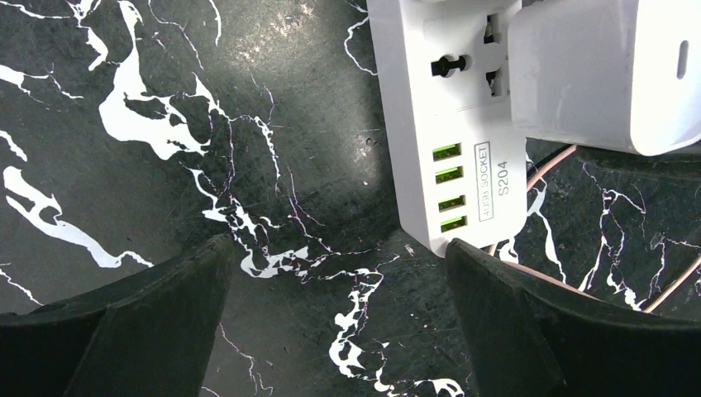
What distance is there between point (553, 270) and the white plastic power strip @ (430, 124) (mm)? 142 mm.
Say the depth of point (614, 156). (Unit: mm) 95 mm.
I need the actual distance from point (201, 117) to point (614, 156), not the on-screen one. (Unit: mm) 139 mm.
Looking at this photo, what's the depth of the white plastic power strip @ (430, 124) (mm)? 134 mm.
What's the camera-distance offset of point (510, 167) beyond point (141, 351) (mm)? 66 mm.
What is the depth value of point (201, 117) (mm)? 141 mm.
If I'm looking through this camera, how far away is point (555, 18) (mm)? 91 mm.
